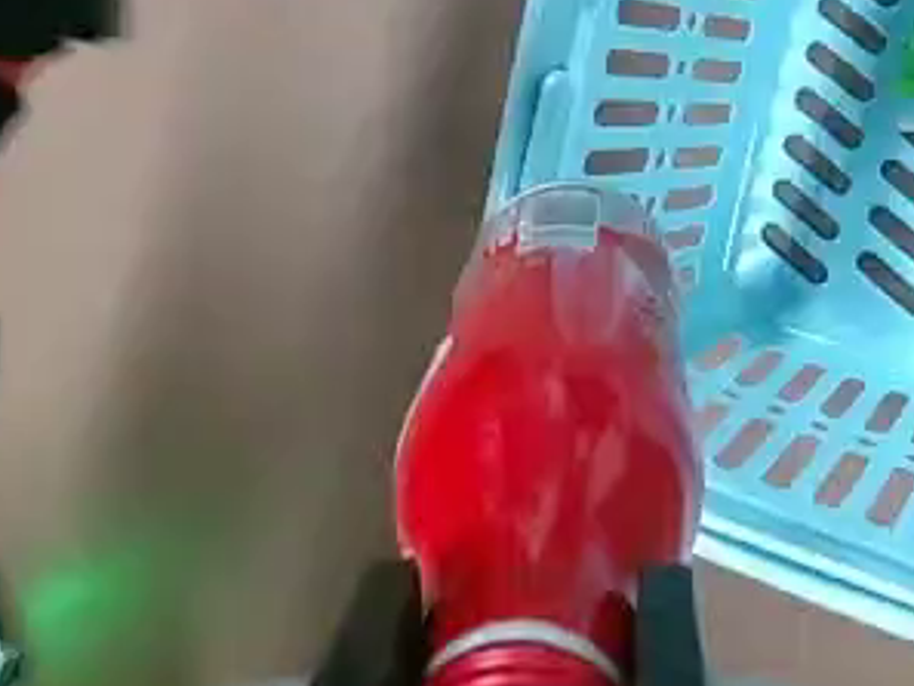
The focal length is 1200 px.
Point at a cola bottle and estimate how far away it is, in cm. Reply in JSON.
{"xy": [537, 487], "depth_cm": 16.0}
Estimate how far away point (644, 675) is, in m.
0.120
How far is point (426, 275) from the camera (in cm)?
65.8
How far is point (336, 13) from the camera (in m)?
0.669
